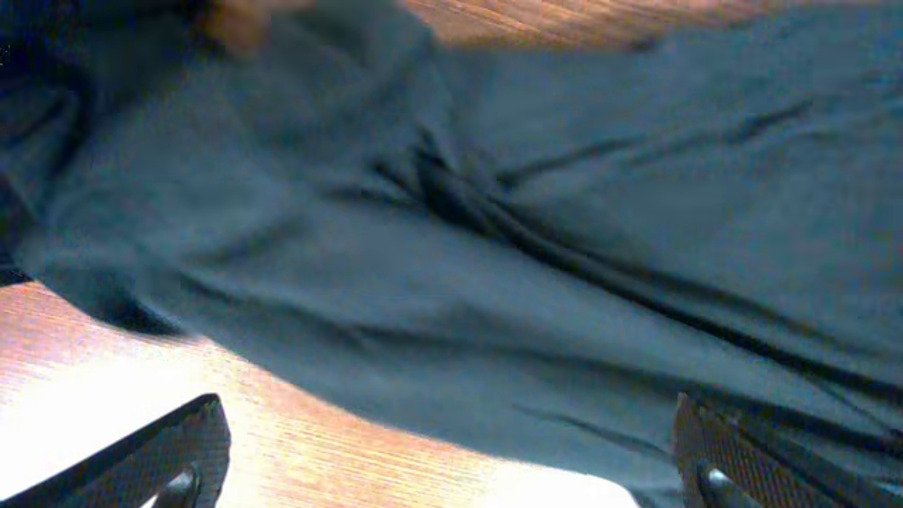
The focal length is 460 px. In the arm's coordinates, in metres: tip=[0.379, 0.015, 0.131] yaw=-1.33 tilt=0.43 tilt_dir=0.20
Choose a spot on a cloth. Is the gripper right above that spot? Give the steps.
Cloth: pixel (510, 240)
Where the gripper would land: (445, 315)
Error right in the image: about 0.032 m
Error up in the image: about 0.037 m
Image right, in the arm's axes = (cos(yaw), sin(yaw)) = (cos(-1.33), sin(-1.33)) = (0.238, -0.971)
Image up, in the arm's axes = (-sin(yaw), cos(yaw)) = (0.971, 0.238)
Move = error right * image right + error up * image up = 0.032 * (0.238, -0.971) + 0.037 * (0.971, 0.238) = (0.044, -0.022) m
Goal = tip + move = (0.379, 0.015) + (0.044, -0.022) = (0.423, -0.007) m
Distance to move = sqrt(0.044^2 + (-0.022)^2) = 0.049 m
Lined up (within 0.02 m)? 0.049 >= 0.02, so no
